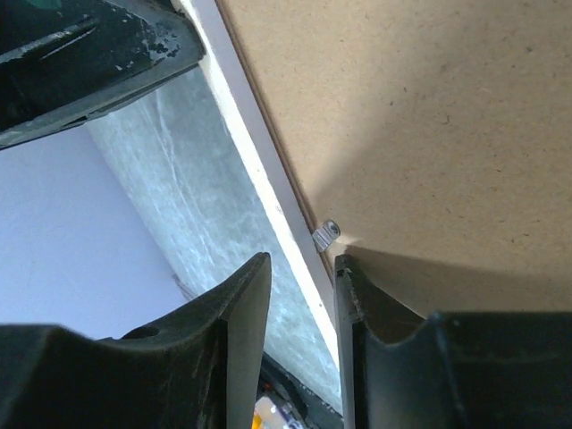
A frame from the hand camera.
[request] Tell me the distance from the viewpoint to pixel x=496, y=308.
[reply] approx. 104 millimeters
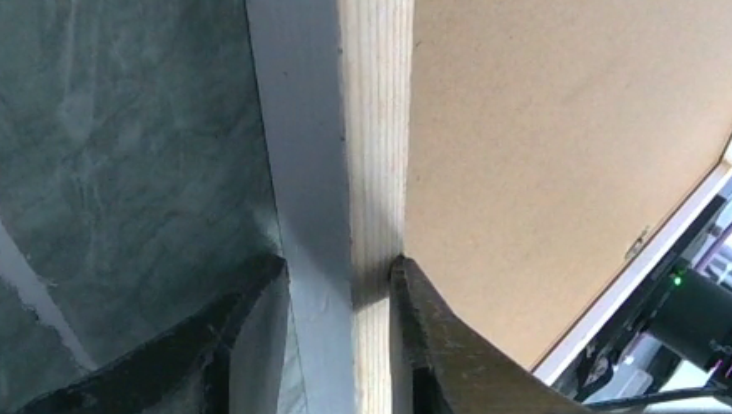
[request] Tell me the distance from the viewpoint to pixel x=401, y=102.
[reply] approx. 119 millimeters
